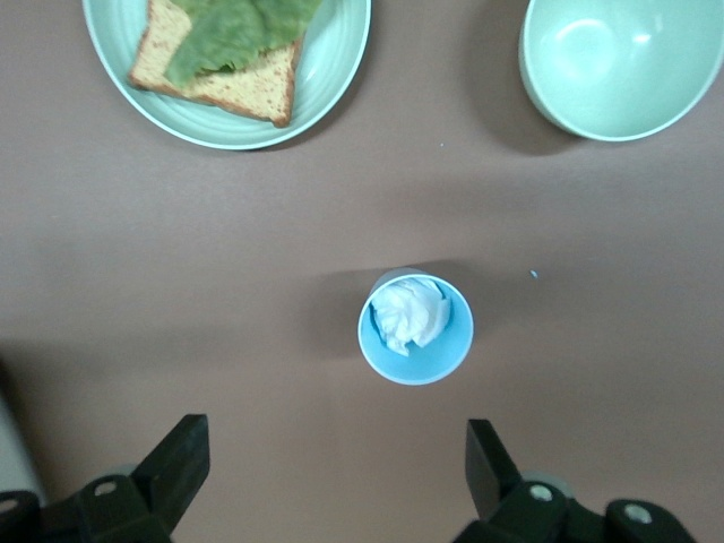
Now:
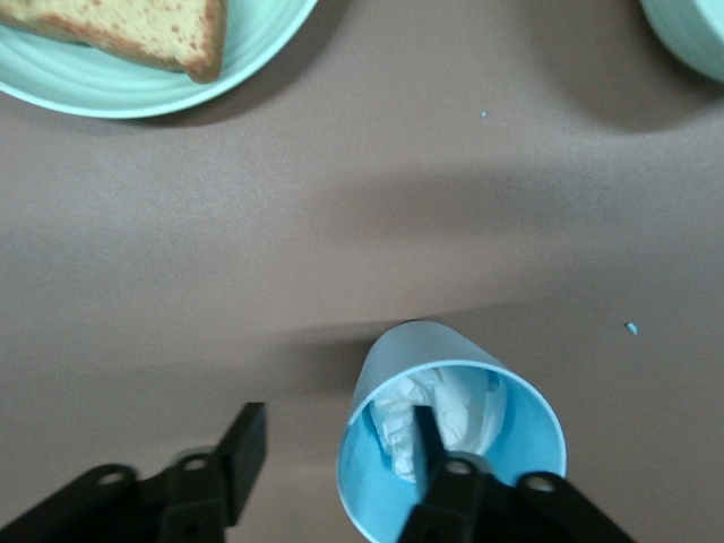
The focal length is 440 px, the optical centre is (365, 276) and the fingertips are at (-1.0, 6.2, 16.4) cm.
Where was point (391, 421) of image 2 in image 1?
[386, 319]
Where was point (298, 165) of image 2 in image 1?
[332, 175]
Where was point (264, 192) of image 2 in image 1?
[312, 190]
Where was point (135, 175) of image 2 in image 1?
[235, 180]
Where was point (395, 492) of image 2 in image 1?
[389, 357]
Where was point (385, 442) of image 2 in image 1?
[383, 332]
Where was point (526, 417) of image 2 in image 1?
[459, 317]
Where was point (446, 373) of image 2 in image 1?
[417, 292]
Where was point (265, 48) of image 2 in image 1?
[318, 111]
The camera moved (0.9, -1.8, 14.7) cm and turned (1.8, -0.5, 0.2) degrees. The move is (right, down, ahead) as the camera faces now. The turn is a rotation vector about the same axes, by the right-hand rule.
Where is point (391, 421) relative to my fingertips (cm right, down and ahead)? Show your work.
Match in image 1: (386, 319)
Lens distortion: small
Without the rotation = (386, 319) rotated by (-1.8, 0.5, -0.2) degrees = (390, 333)
Shift in y = 333 - 421 = -88 px
Pixels from centre = 333 - 276 = 57 px
Depth = (focal length · move down - pixels from centre · move ahead) / shift = (440 · (-1.8) - 57 · 14.7) / (-88) = (-792 - 837.9) / (-88) = -1629.9 / (-88) = 18.5 cm
Right of the camera = (x - centre x) · depth / focal length = (391 - 365) · 18.5 / 440 = 1.1 cm
Down from the camera = (y - centre y) · depth / focal length = (421 - 276) · 18.5 / 440 = 6.1 cm
From the fingertips = (right, down, depth) - fingertips = (1.1, 6.1, 18.5) - (-1.0, 6.2, 16.4) = (2.1, -0.1, 2.1) cm
If I closed now, would that point be between the fingertips? no
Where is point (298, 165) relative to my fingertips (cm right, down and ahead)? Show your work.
Match in image 1: (332, 175)
Lens distortion: small
Without the rotation = (332, 175) rotated by (-1.8, 0.5, -0.2) degrees = (336, 190)
Shift in x = 336 - 298 = 38 px
Pixels from centre = 336 - 365 = -29 px
Depth = (focal length · move right - pixels from centre · move ahead) / shift = (440 · 0.9 - (-29) · 14.7) / 38 = (396 - (-426.3)) / 38 = 822.3 / 38 = 21.6 cm
Right of the camera = (x - centre x) · depth / focal length = (298 - 365) · 21.6 / 440 = -3.3 cm
Down from the camera = (y - centre y) · depth / focal length = (165 - 276) · 21.6 / 440 = -5.4 cm
From the fingertips = (right, down, depth) - fingertips = (-3.3, -5.4, 21.6) - (-1.0, 6.2, 16.4) = (-2.3, -11.6, 5.2) cm
If I closed now, would that point be between the fingertips? no
